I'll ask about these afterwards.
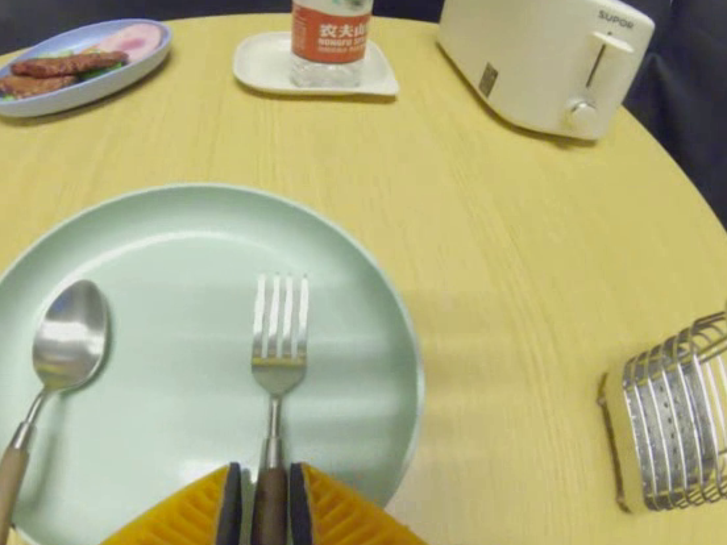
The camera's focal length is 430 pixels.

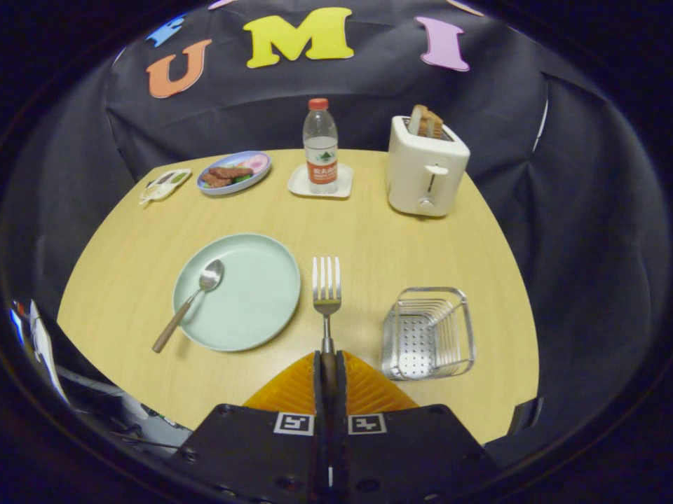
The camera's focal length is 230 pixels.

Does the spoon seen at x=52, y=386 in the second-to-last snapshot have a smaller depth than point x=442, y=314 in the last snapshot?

yes

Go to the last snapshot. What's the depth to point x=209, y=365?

about 23.5 cm

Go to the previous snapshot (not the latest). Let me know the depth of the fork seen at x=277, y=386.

about 17.5 cm

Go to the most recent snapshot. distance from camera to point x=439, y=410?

about 5.9 cm

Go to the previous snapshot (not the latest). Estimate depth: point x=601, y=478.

about 17.2 cm

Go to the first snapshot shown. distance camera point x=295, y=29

about 29.0 cm

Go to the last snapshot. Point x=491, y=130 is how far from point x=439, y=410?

about 90.1 cm

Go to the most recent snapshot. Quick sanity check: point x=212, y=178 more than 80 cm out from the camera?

no

